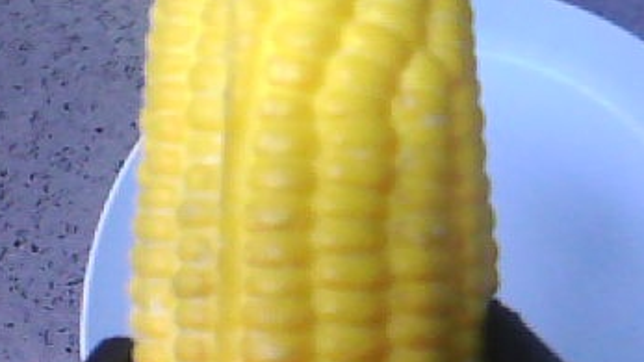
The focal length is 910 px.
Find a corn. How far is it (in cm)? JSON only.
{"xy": [312, 286], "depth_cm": 9.6}
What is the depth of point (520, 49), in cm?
26.8
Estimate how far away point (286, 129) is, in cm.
9.9
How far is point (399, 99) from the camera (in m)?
0.103
